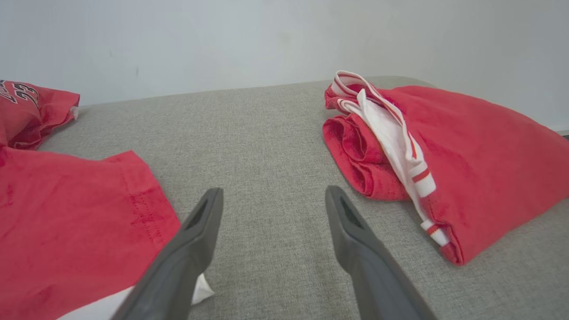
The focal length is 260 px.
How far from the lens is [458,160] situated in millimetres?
183

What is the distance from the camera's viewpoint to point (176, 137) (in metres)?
0.252

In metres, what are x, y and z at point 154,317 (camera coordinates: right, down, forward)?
(-0.031, 0.038, 0.058)

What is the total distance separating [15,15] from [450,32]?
2.574 ft

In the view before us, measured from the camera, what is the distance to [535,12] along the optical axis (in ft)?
1.808

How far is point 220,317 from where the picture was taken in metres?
0.121

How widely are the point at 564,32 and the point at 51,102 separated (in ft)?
3.241

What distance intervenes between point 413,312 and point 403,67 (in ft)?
1.983

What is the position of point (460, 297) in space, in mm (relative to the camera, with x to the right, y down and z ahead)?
(95, 74, 129)

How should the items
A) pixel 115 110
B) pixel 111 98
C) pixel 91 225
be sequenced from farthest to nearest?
pixel 111 98, pixel 115 110, pixel 91 225

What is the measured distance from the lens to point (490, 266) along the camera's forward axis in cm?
14.3

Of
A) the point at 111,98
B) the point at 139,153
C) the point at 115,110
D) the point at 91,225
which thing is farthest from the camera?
the point at 111,98

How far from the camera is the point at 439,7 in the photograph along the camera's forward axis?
51.8 cm

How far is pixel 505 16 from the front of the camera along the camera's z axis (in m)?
0.545

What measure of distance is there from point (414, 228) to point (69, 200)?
0.727 ft

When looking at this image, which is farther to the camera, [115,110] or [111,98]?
[111,98]

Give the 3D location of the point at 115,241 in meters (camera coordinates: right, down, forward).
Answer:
(-0.095, 0.045, 0.139)

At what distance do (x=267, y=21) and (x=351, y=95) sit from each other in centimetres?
30.2

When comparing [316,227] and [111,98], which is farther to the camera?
[111,98]

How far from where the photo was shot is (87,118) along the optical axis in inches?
11.71

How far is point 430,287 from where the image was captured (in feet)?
0.438

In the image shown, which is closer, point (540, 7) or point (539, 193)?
point (539, 193)

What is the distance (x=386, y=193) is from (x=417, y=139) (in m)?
0.054
